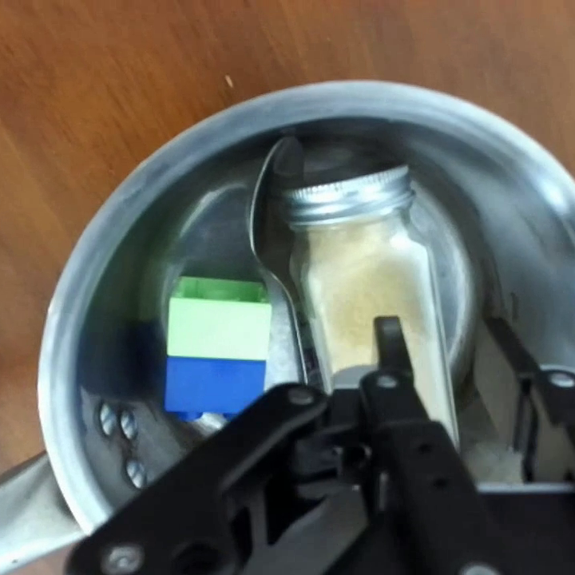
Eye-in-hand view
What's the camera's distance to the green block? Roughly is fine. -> It's about 18 cm away.
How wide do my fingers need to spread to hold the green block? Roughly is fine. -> Close to 3 cm.
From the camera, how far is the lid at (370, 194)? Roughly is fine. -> That's 17 cm.
